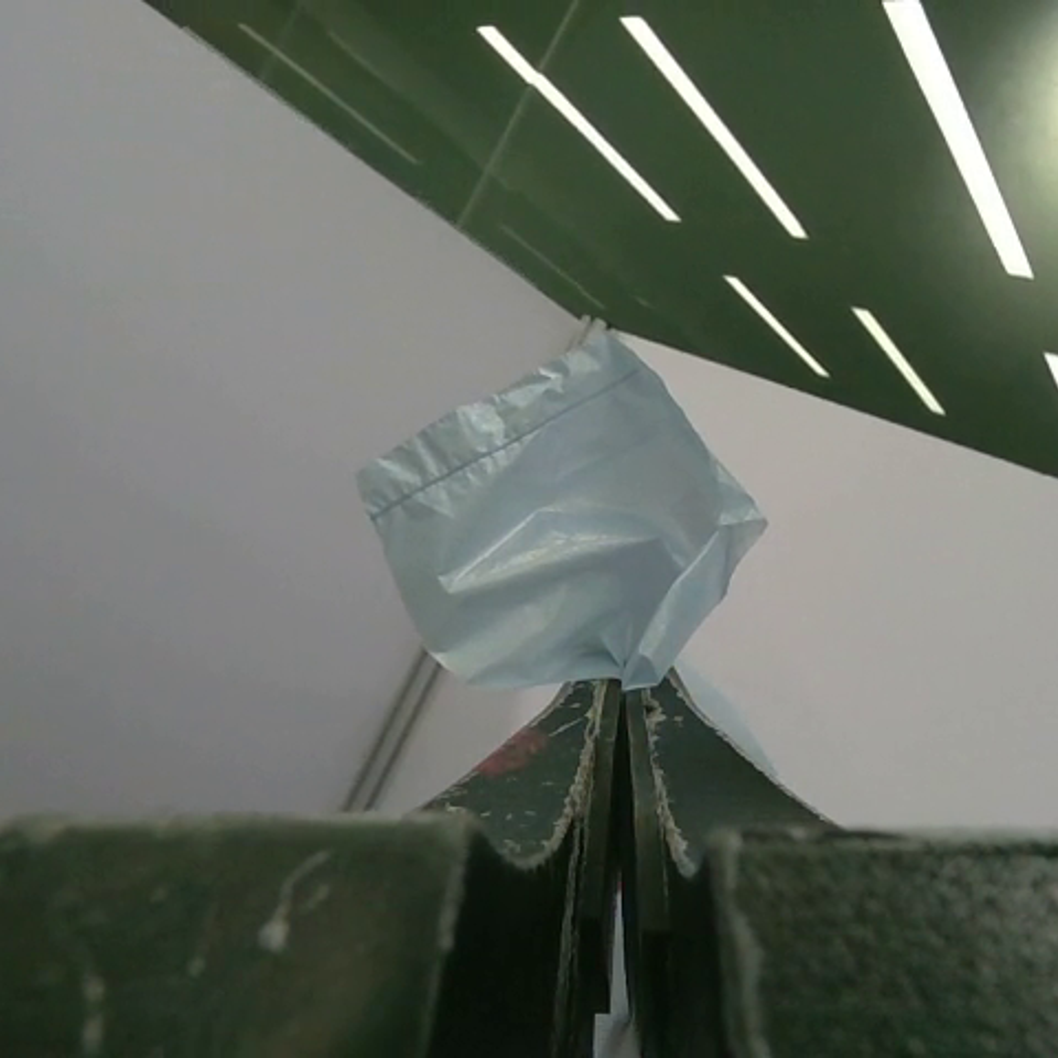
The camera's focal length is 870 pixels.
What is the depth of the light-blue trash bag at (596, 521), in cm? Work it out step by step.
True size ~ 4.6 cm
Endpoints: (419, 633), (708, 451)
Size in pixels = sqrt((708 - 419)**2 + (633 - 451)**2) = 342 px
Distance from the camera = focal length * true size / size in pixels = 870 * 4.6 / 342 = 11.7 cm
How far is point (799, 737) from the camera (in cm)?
69.8
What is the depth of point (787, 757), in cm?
69.8
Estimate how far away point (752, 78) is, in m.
2.47
